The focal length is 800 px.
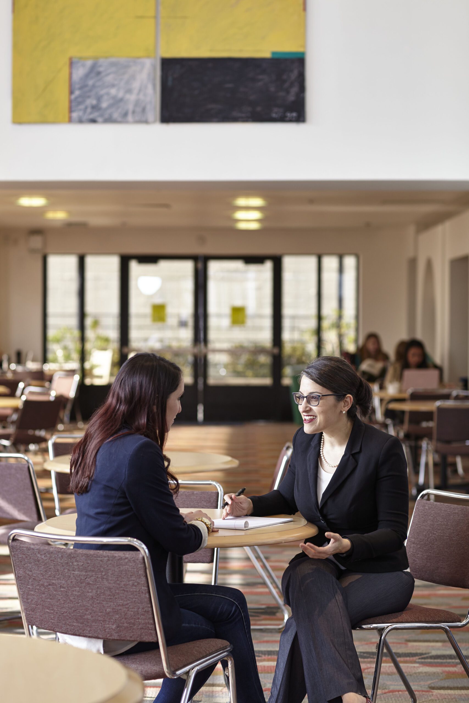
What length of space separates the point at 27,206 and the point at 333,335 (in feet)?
19.1

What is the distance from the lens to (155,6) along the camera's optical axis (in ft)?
22.3

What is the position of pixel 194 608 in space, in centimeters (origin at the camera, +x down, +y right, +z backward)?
(81, -12, -253)

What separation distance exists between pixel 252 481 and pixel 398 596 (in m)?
5.64

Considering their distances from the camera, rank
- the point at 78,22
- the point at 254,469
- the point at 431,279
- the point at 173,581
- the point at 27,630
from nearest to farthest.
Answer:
the point at 27,630 → the point at 173,581 → the point at 78,22 → the point at 254,469 → the point at 431,279

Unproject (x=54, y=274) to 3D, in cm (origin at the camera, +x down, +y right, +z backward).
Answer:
(-138, -323, -1440)

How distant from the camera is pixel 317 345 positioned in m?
14.3

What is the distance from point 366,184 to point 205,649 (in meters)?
5.52

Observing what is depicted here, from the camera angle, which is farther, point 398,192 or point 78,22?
point 398,192

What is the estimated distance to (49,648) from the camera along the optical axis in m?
1.39

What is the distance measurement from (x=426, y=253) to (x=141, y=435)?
11.0 meters

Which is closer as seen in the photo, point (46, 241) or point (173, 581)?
point (173, 581)

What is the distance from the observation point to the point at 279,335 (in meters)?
14.3

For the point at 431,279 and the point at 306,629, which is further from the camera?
the point at 431,279

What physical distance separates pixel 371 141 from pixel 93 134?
7.84 feet

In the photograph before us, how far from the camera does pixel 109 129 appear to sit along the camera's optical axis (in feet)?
22.7

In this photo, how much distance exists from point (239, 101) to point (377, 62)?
1211mm

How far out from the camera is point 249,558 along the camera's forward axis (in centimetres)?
539

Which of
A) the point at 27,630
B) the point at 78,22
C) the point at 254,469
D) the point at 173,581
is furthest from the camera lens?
the point at 254,469

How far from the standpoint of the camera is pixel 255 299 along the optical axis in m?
14.5

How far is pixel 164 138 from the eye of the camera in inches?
272

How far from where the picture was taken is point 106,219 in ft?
42.2

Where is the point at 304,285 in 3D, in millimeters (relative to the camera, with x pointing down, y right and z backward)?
(-1184, 1250, -14375)
